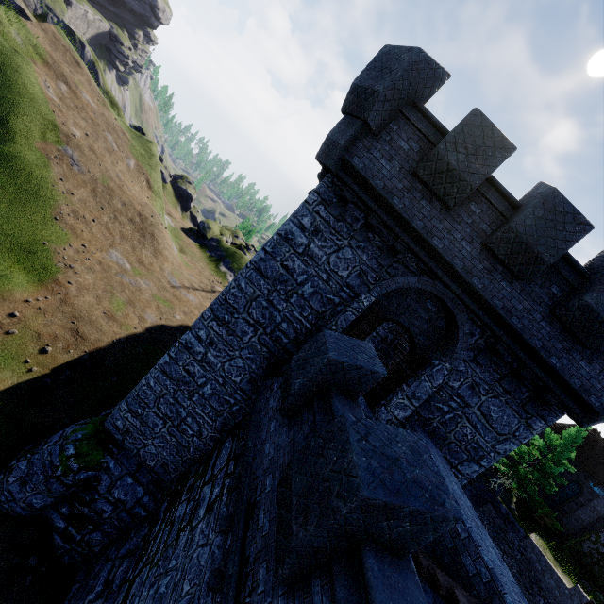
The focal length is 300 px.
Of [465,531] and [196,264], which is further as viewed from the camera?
[196,264]

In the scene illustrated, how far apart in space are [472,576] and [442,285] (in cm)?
641

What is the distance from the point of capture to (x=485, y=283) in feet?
26.2

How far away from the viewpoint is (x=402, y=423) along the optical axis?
31.1 feet

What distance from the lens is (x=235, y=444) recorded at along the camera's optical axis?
926cm

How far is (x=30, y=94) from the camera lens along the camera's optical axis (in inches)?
947

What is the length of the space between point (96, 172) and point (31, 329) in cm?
1800

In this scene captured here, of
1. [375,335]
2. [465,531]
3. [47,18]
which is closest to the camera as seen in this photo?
[465,531]

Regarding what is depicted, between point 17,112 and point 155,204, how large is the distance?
12.8 meters

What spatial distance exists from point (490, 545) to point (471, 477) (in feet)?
11.0

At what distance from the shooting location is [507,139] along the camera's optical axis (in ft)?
22.6

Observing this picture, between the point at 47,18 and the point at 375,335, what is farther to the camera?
the point at 47,18

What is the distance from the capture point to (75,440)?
34.3ft

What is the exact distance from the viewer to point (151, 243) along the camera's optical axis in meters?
27.8

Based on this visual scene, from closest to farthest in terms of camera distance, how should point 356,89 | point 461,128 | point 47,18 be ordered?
point 461,128, point 356,89, point 47,18

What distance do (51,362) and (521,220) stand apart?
62.2 feet

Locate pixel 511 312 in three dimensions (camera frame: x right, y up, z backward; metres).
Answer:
(5.56, -0.29, -8.00)

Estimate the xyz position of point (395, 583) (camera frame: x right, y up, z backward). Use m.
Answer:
(1.06, -3.19, -3.42)

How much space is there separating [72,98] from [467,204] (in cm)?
3860

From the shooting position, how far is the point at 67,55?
108ft

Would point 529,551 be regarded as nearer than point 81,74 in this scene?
Yes

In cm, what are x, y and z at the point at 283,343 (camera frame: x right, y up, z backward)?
(-59, -134, -961)

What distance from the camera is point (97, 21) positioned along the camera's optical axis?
61719 mm
